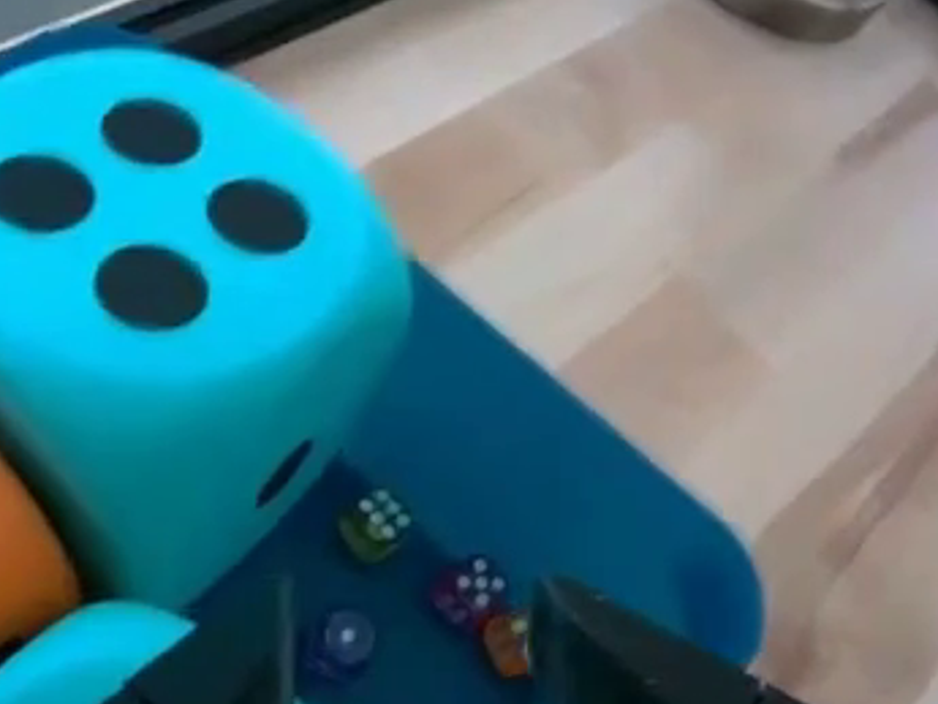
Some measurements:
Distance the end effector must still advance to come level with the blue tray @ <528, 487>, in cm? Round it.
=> About 8 centimeters
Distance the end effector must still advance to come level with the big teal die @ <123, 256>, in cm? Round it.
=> About 4 centimeters
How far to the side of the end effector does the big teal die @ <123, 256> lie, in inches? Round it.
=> 2 inches to the left
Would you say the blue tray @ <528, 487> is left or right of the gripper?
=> Right
